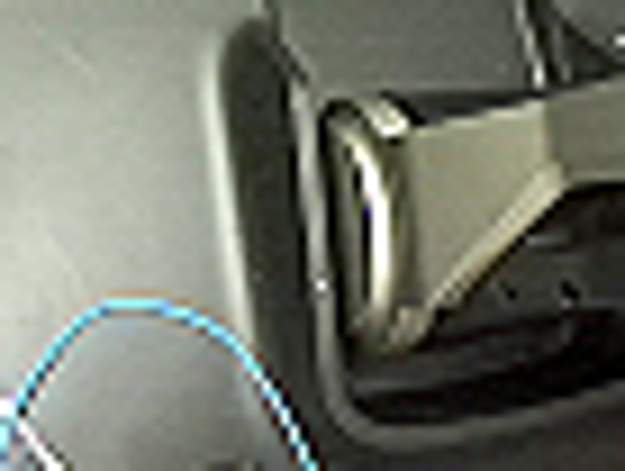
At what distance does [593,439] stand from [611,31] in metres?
0.253

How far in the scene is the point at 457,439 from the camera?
1.327 feet

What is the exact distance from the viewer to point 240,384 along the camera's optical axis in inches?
15.63

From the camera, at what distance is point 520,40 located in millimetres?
519

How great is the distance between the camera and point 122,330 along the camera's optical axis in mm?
383

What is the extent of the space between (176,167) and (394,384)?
171 mm

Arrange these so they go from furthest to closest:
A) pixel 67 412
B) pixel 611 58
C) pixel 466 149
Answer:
pixel 611 58 > pixel 67 412 > pixel 466 149

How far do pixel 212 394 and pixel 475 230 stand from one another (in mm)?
161

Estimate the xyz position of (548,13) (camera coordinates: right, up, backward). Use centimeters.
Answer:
(15.1, 14.2, -50.6)

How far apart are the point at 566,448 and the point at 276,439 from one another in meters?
0.168

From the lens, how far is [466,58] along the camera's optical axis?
0.502 meters

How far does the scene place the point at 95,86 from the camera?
15.71 inches

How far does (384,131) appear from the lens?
0.353 m

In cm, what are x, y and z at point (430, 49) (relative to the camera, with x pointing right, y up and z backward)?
(7.3, 11.5, -49.6)

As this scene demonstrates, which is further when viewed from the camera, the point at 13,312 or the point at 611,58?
the point at 611,58

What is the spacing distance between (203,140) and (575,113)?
0.209 meters

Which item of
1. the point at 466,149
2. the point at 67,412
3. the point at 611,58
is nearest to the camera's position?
the point at 466,149

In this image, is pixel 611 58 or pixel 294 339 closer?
pixel 294 339

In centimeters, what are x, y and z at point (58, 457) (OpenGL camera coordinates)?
(-11.1, -9.7, -36.8)

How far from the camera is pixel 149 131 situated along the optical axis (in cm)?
40.3

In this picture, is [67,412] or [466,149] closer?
[466,149]

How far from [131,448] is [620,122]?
0.258 metres

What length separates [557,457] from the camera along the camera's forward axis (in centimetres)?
45.1
